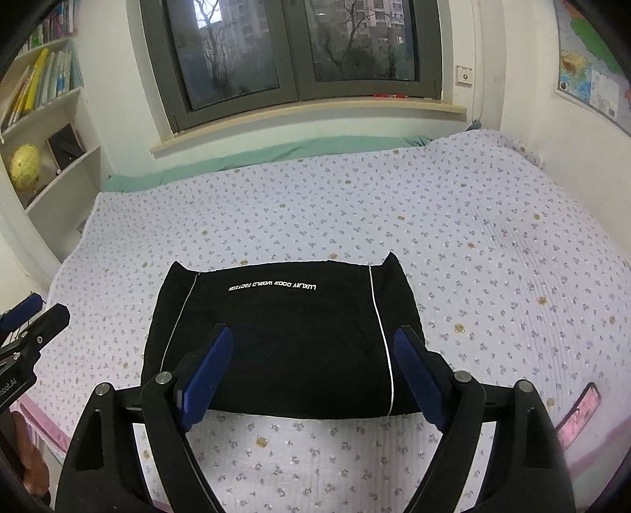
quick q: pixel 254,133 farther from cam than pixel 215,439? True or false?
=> True.
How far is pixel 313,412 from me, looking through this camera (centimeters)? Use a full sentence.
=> In this image, the depth of pixel 313,412 is roughly 29.4 cm.
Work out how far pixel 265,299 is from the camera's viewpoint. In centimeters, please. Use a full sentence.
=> In this image, the depth of pixel 265,299 is roughly 40.2 cm.
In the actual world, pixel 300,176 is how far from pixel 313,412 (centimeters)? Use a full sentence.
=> The distance separating pixel 300,176 and pixel 313,412 is roughly 67.2 cm.
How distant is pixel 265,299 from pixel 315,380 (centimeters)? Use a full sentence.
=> The estimated distance from pixel 265,299 to pixel 315,380 is 16.1 cm.
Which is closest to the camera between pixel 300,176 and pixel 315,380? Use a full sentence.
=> Of pixel 300,176 and pixel 315,380, nearest the camera position is pixel 315,380.
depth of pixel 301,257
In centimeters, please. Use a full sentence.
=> In this image, the depth of pixel 301,257 is roughly 55.6 cm.
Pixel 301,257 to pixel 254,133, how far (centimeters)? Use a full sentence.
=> The real-world distance between pixel 301,257 and pixel 254,133 is approximately 58.2 cm.
